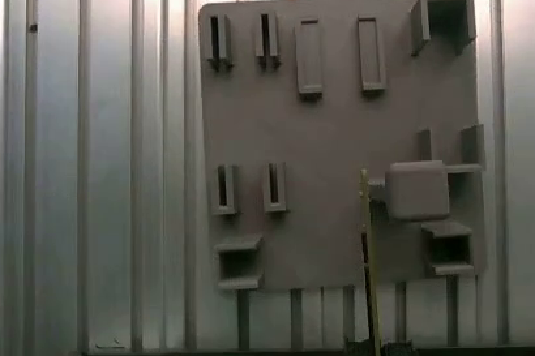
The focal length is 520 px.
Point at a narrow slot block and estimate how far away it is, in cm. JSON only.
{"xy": [369, 42], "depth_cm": 38.5}
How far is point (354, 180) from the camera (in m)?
0.387
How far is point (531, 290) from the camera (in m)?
0.399
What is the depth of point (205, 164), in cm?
38.4
